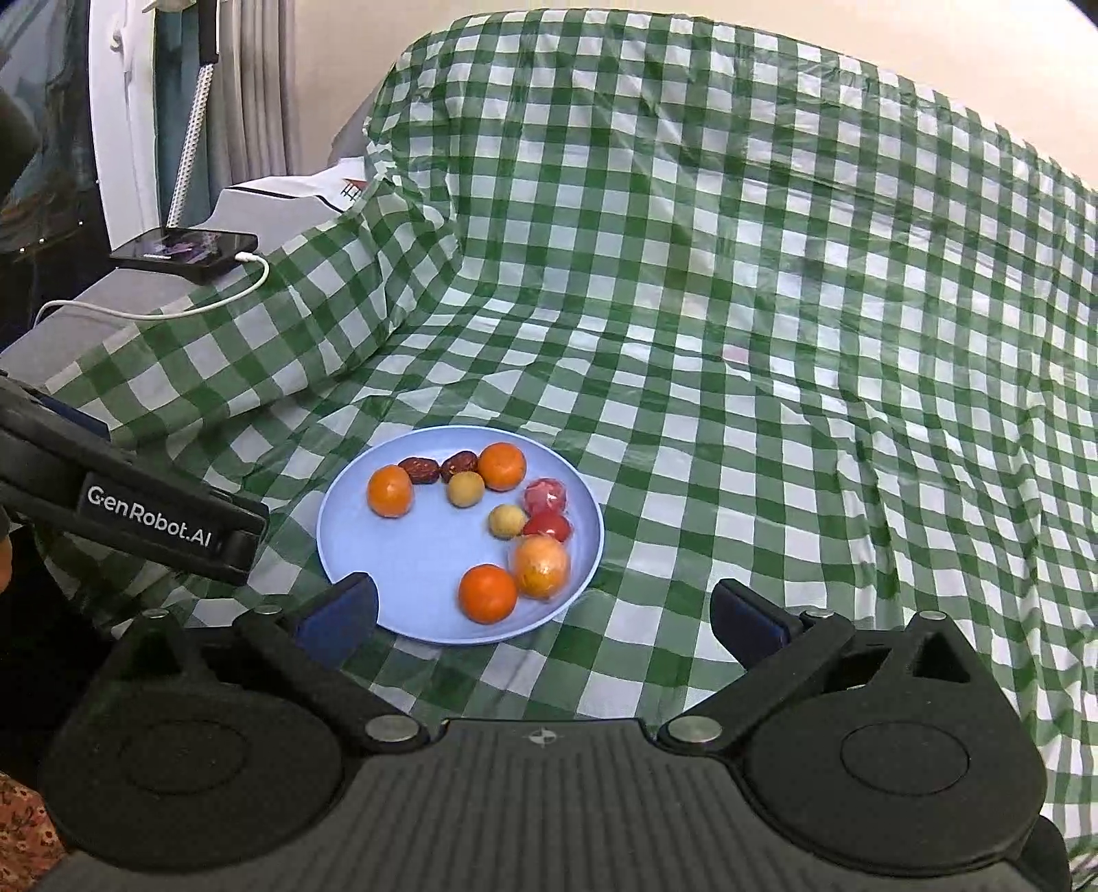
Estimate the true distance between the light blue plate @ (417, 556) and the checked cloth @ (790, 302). It comes to 53.6 centimetres.
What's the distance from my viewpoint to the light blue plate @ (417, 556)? Its depth is about 34.2 centimetres.
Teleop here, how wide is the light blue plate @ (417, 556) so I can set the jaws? roughly 19.6 centimetres
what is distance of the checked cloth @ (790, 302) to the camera 57.9 centimetres or so.
